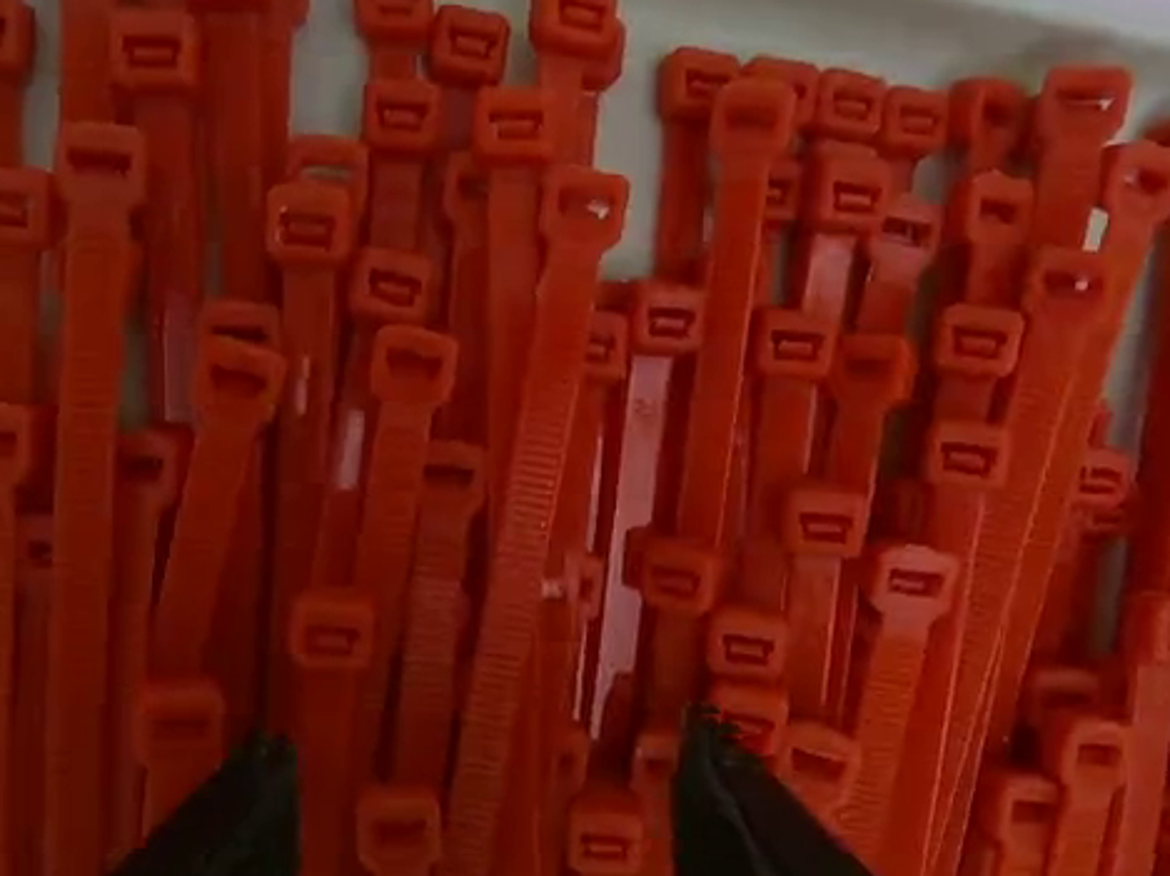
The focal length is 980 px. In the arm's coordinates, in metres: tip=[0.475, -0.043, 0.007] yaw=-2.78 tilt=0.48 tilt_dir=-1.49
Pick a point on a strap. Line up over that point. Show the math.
Strap: at (98, 170)
Where the gripper would land: (466, 726)
Error right in the image ≈ -0.040 m
Error up in the image ≈ 0.062 m
Image right, in the arm's axes = (cos(yaw), sin(yaw)) = (cos(-2.78), sin(-2.78)) = (-0.935, -0.354)
Image up, in the arm's axes = (-sin(yaw), cos(yaw)) = (0.354, -0.935)
Move = error right · image right + error up · image up = -0.040 · (-0.935, -0.354) + 0.062 · (0.354, -0.935) = (0.059, -0.044) m
New position = tip + move = (0.475, -0.043) + (0.059, -0.044) = (0.534, -0.087) m
Distance to move = √(0.059² + (-0.044)²) = 0.074 m
Lined up before the move (within 0.02 m)? 0.074 ≥ 0.02, so no
